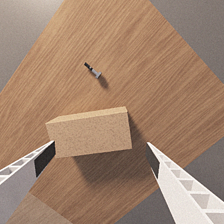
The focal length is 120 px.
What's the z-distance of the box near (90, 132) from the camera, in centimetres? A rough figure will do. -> Looks like 19 centimetres.
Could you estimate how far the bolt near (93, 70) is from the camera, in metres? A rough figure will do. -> Approximately 0.20 metres.
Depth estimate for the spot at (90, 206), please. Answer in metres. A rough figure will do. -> Approximately 0.28 metres.
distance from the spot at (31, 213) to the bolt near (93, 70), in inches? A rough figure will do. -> Around 66 inches, point to point.
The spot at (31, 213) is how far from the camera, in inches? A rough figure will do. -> 47 inches from the camera.
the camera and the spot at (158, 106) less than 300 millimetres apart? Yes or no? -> Yes.
